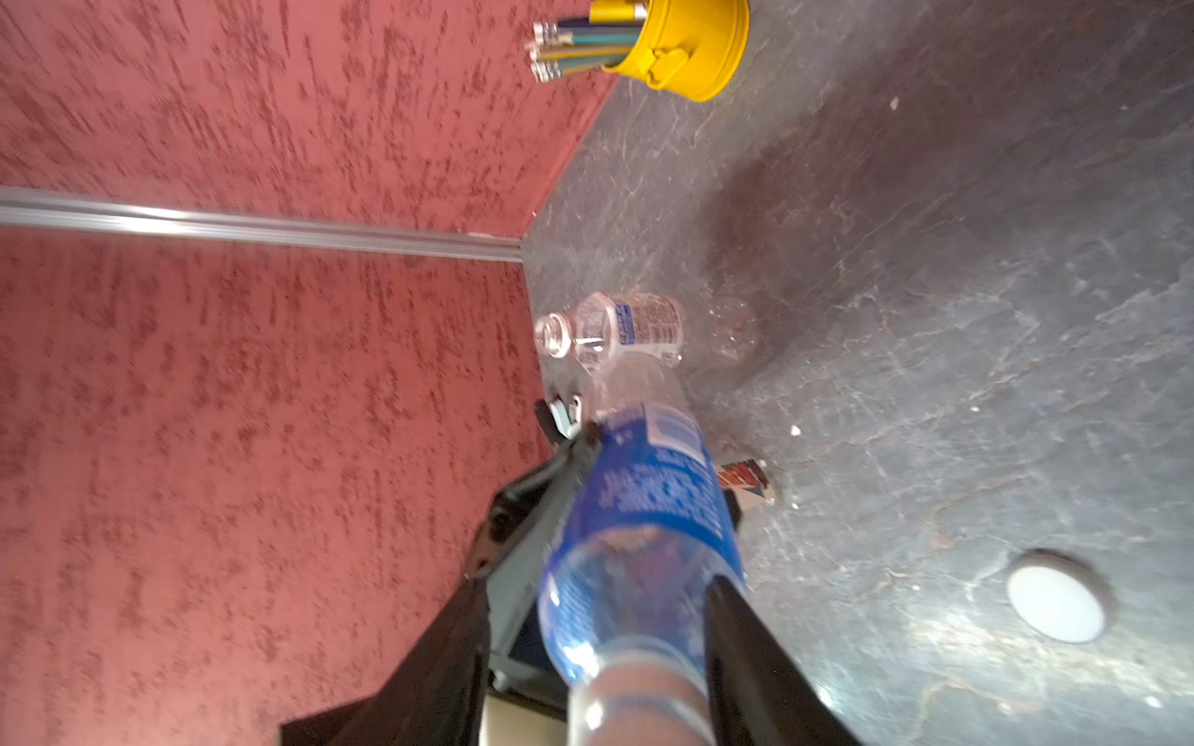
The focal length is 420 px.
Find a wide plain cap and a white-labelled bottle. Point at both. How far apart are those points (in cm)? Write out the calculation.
Wide plain cap: pixel (1056, 603), depth ≈ 23.4 cm
White-labelled bottle: pixel (614, 330), depth ≈ 31.0 cm
Offset across the image ≈ 28.5 cm
Depth offset = 31.0 - 23.4 = 7.6 cm
Total distance = sqrt(offset across the image^2 + depth offset^2) = sqrt(28.5^2 + 7.6^2) = 29.5 cm
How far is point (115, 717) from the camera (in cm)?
49.6
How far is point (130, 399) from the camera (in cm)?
57.8
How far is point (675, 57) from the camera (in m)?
0.371
